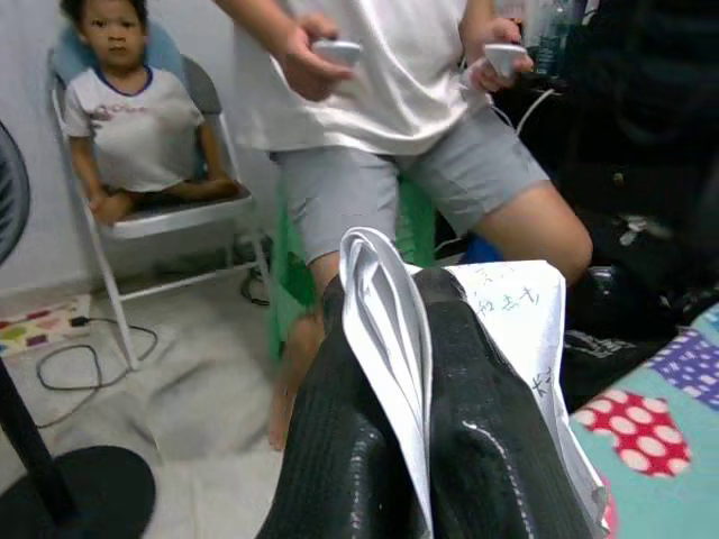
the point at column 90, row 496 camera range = 0.832 m
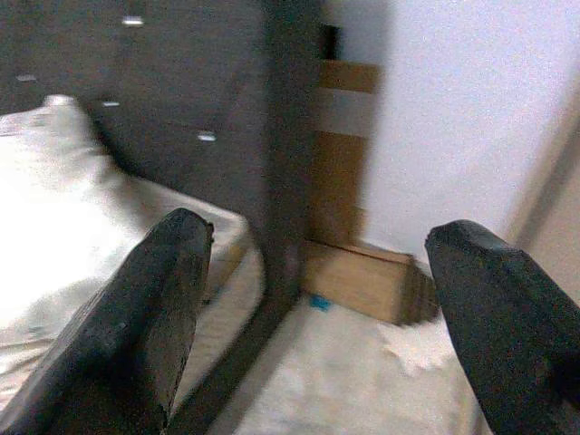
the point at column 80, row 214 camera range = 0.491 m
